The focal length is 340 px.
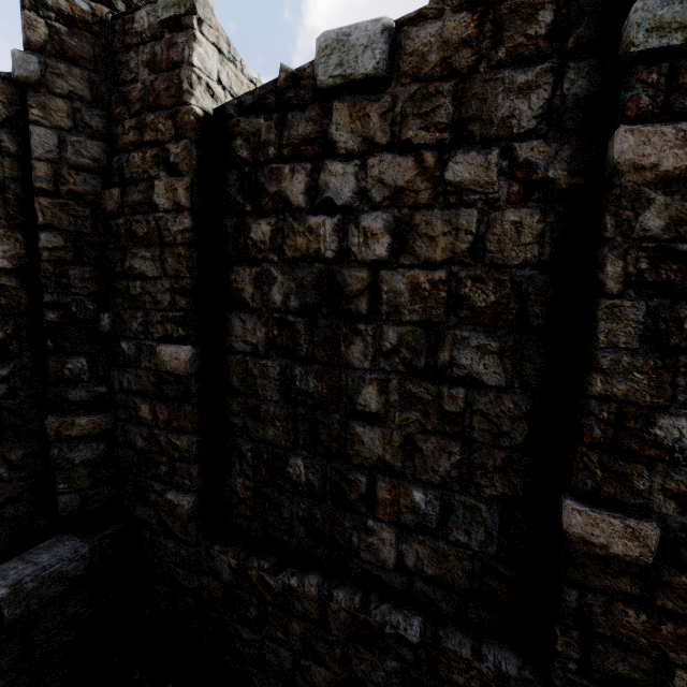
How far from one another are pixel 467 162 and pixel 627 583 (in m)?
3.14

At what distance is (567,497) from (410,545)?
1484mm

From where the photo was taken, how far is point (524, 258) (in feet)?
8.45

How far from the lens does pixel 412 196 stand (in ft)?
9.29

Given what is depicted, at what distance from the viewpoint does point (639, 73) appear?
198 cm

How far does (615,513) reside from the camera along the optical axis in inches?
86.4

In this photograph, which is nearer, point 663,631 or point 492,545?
point 663,631

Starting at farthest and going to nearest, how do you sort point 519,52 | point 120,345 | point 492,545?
point 120,345 > point 492,545 > point 519,52

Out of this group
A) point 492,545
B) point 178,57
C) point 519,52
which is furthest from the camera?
point 178,57

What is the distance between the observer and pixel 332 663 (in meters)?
3.36

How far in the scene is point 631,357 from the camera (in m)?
2.12

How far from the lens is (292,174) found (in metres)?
3.23

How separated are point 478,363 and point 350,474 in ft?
5.29

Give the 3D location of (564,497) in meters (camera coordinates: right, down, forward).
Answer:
(1.51, 1.05, 2.35)

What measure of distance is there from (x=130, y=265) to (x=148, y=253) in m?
0.31

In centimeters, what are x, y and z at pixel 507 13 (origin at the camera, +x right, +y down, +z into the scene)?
(119, -239, 249)

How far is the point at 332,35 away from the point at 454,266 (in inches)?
87.4

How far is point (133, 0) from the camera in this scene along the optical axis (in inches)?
145

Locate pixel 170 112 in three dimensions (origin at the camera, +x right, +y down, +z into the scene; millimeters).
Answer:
(-1703, -2273, 3375)

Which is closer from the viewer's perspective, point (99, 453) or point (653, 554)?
point (653, 554)

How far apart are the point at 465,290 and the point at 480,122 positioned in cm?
126

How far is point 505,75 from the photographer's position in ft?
8.28

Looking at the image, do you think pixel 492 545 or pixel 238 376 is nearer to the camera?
pixel 492 545
